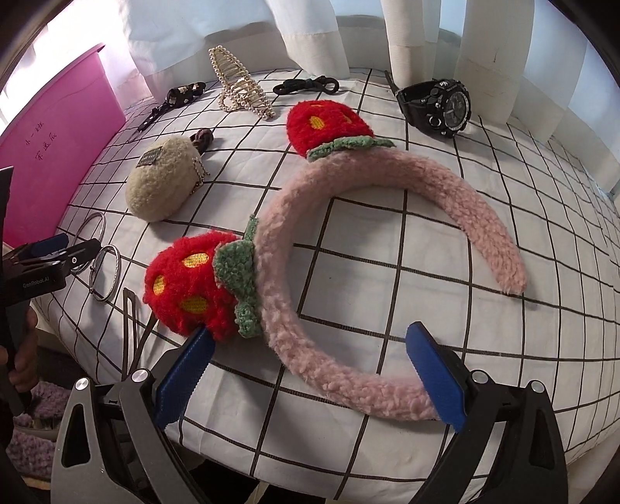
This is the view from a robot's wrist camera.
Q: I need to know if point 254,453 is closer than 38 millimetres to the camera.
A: no
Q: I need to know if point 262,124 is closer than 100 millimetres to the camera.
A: no
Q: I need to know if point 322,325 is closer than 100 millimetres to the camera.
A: no
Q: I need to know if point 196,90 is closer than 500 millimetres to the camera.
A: yes
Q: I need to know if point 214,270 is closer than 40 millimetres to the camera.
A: no
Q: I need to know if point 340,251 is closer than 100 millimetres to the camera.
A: no
